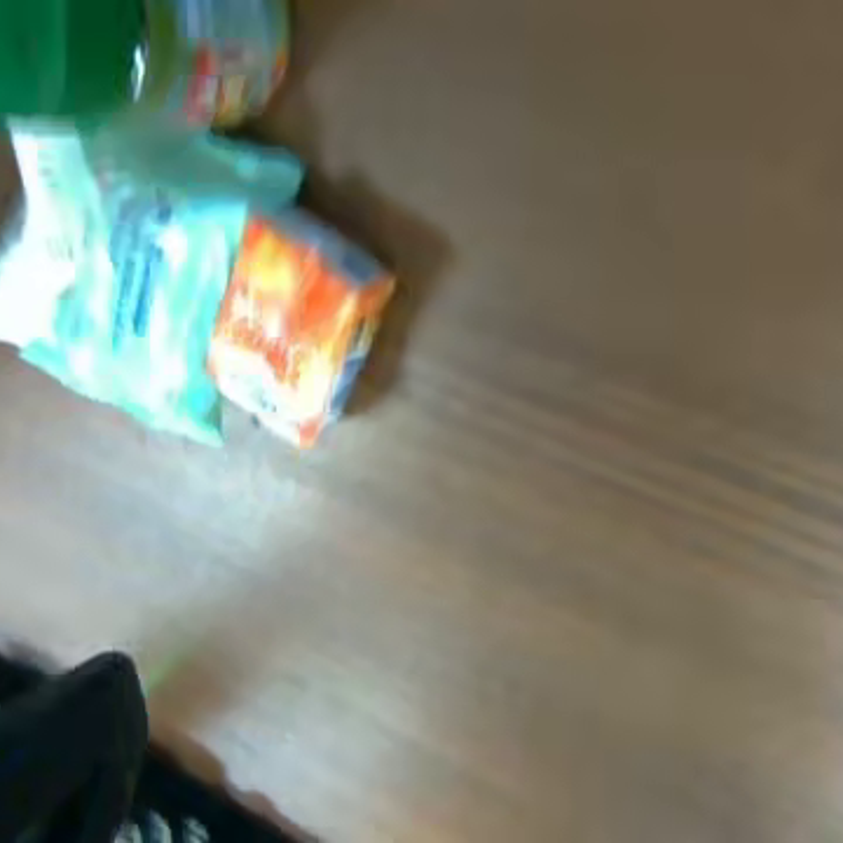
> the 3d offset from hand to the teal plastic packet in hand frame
The move is 15.1 centimeters to the left, 0.4 centimeters up and 19.3 centimeters forward.
